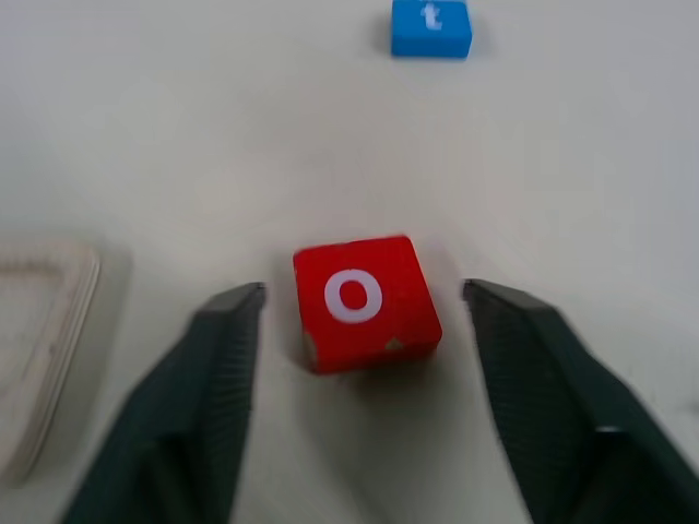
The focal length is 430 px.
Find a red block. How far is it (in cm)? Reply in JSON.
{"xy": [365, 302], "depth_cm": 10.4}
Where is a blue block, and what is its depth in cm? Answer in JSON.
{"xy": [426, 27], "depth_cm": 16.5}
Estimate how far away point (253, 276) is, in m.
0.121
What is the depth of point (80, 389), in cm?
10.0
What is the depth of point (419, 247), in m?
0.126
